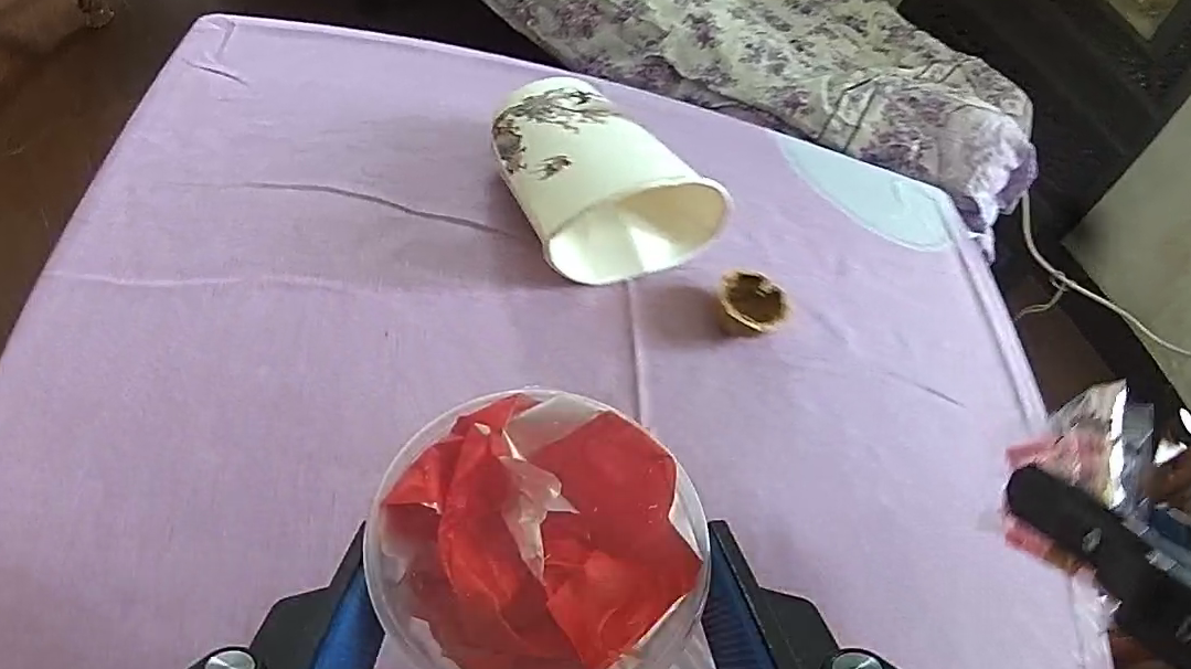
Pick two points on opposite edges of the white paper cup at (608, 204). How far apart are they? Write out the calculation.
Physical span ≈ 9.9 cm
Edge pixels: (493, 117), (684, 262)
Span in the image = sqrt((684 - 493)^2 + (262 - 117)^2) = 240 px
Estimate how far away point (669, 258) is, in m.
0.277
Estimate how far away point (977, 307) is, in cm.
34.2
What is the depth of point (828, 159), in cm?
37.5
